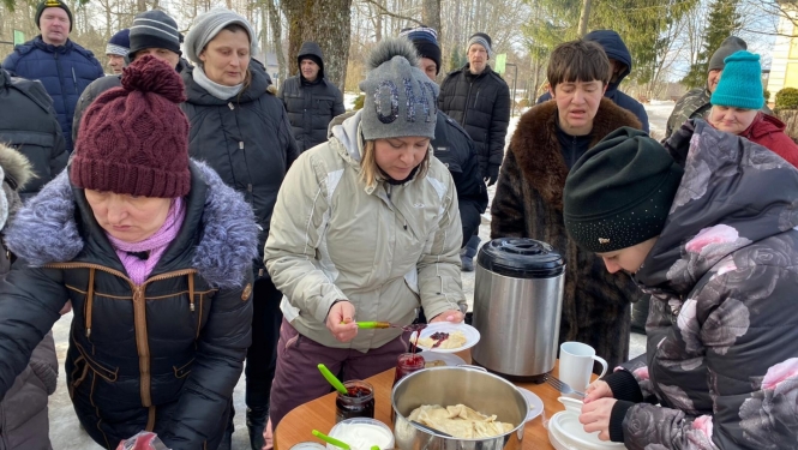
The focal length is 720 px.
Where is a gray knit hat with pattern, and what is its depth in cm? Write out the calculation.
Location: (397, 94)
Edge pixels: (390, 39), (402, 136)
Span in the image = sqrt((402 - 390)**2 + (136 - 39)**2) = 98 px
Actual span ~ 26.4 cm
Distance from the camera = focal length * actual span / span in the image = 720 * 26.4 / 98 = 194.0 cm
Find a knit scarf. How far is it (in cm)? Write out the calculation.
Location: (150, 245)
Edge pixels: (125, 269), (185, 209)
Span in the image = sqrt((185 - 125)**2 + (269 - 209)**2) = 85 px
Actual span ~ 20.3 cm
Distance from the camera = focal length * actual span / span in the image = 720 * 20.3 / 85 = 172.0 cm
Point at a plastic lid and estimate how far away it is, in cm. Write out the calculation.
Location: (521, 258)
Edge pixels: (479, 253), (564, 264)
Span in the image = sqrt((564 - 479)**2 + (264 - 253)**2) = 86 px
Actual span ~ 22.1 cm
Distance from the camera = focal length * actual span / span in the image = 720 * 22.1 / 86 = 185.0 cm
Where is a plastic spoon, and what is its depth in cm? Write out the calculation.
Location: (388, 325)
Edge pixels: (341, 323), (426, 327)
Span in the image = sqrt((426 - 341)**2 + (327 - 323)**2) = 85 px
Actual span ~ 21.9 cm
Distance from the camera = focal length * actual span / span in the image = 720 * 21.9 / 85 = 185.5 cm
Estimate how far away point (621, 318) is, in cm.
241.2
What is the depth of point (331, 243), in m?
2.004
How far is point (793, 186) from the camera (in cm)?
131.6
